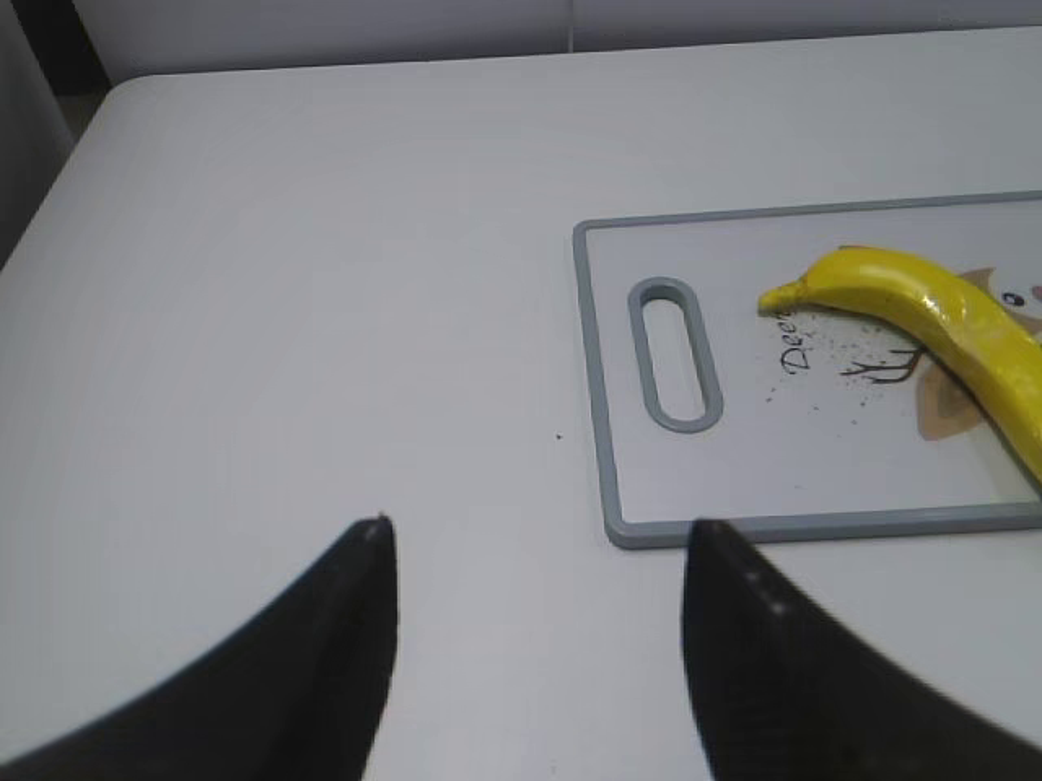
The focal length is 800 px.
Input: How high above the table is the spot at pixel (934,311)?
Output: roughly 3.1 centimeters
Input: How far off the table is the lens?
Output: roughly 34.0 centimeters
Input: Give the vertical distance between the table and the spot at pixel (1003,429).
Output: roughly 1.5 centimeters
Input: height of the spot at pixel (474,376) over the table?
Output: roughly 0.0 centimeters
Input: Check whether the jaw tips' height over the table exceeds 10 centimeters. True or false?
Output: true
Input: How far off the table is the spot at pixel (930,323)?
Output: roughly 2.7 centimeters
